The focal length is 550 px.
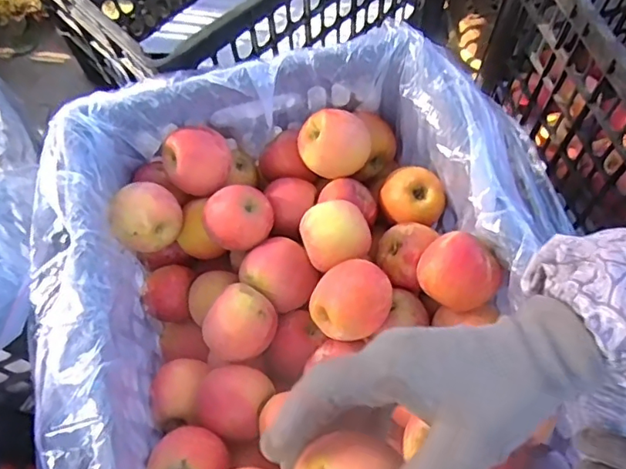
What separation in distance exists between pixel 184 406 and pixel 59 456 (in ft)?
0.350

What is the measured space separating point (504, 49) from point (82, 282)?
2.030 feet

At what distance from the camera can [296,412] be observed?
0.859 feet

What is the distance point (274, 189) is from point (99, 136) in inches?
6.51

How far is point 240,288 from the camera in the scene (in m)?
0.472

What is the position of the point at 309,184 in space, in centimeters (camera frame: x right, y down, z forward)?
(-0.3, -5.0, 54.5)

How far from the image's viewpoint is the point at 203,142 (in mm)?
519

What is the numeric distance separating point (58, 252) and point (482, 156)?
35.3cm

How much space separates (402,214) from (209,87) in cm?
21.6

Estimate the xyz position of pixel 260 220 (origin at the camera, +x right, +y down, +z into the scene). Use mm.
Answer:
(-48, -13, 498)

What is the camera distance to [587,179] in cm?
63.8

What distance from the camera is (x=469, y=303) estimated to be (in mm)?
437

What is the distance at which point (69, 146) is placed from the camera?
0.488 metres

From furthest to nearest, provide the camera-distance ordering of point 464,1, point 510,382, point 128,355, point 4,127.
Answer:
point 464,1, point 4,127, point 128,355, point 510,382

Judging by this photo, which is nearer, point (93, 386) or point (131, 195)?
point (93, 386)

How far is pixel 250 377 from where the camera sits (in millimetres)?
456

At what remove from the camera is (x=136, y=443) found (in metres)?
0.423

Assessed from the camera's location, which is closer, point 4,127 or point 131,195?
point 131,195

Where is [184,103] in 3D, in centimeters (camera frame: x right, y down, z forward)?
(-12.0, -12.3, 52.1)

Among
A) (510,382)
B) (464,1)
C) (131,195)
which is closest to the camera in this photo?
(510,382)

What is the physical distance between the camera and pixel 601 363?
0.260m

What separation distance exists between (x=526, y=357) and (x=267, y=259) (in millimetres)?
274

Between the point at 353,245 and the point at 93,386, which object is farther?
the point at 353,245
